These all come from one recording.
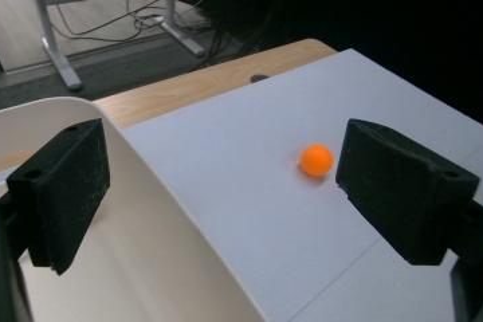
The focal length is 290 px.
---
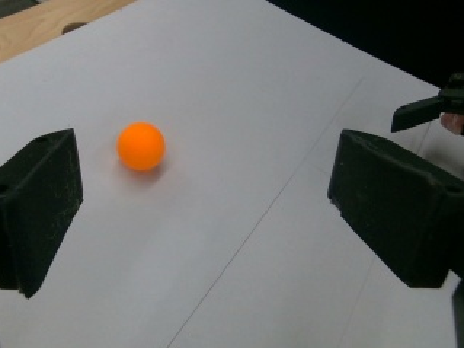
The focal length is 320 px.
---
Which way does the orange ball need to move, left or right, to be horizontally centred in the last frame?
right

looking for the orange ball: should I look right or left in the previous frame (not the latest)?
right

